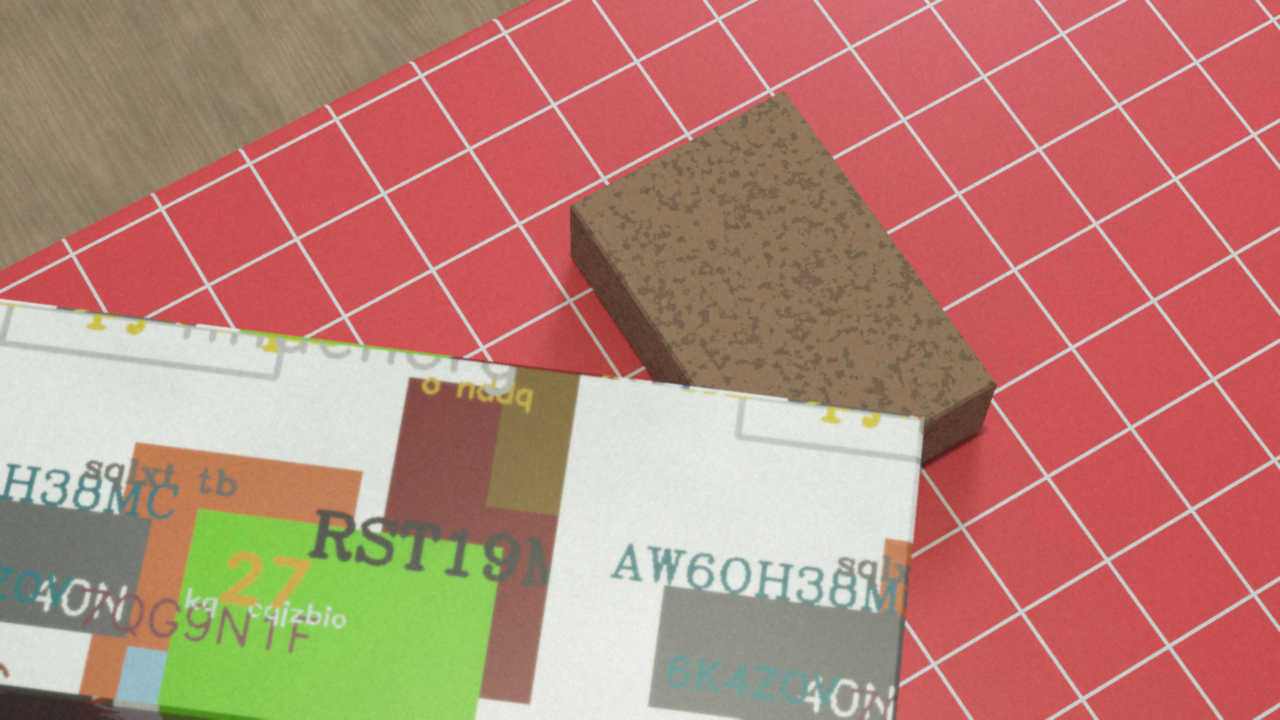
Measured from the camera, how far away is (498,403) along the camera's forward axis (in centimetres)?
39.6

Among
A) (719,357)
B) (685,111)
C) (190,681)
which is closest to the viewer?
(190,681)

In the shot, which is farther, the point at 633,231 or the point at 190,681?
the point at 633,231

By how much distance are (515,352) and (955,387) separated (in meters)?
0.11

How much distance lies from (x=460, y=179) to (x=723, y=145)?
0.235 feet

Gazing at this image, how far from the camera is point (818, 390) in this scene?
2.004 ft

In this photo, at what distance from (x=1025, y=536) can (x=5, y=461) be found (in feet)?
0.99

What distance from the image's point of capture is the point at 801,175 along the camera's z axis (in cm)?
63.4

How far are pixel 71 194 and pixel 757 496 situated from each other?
130.3 centimetres

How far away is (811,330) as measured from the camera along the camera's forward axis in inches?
24.29

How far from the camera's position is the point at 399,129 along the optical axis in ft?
2.20

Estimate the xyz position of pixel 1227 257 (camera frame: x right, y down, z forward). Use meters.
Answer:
(0.148, -0.026, 0.659)

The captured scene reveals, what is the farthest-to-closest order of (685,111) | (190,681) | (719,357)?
1. (685,111)
2. (719,357)
3. (190,681)

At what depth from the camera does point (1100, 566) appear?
0.62 m

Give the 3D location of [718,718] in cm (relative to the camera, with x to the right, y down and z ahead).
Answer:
(1.1, 5.2, 37.7)

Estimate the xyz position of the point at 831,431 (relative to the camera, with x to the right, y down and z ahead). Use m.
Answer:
(0.029, 0.011, 0.395)

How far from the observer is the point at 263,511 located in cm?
38.9

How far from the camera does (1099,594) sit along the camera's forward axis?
0.62 m

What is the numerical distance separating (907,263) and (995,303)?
3.8cm

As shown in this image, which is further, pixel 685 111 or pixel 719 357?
pixel 685 111

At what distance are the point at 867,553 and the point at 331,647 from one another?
0.262 ft

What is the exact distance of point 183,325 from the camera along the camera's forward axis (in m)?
0.40
